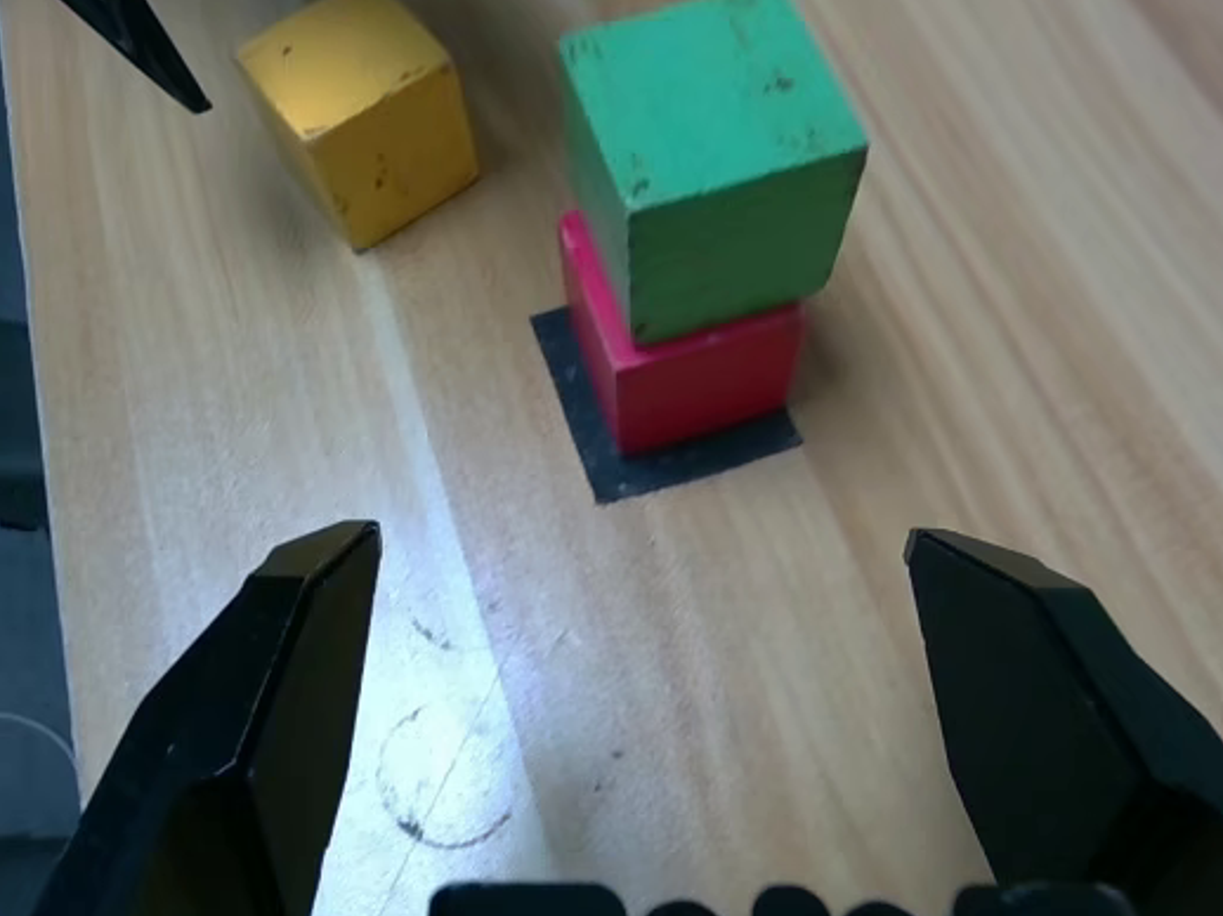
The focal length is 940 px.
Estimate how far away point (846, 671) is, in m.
0.193
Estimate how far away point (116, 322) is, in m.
0.240
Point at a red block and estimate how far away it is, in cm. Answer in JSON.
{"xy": [697, 383], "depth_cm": 19.4}
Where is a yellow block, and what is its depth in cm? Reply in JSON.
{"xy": [355, 86], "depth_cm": 21.9}
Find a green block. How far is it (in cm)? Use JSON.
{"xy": [716, 145], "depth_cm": 15.4}
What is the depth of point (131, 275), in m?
0.247
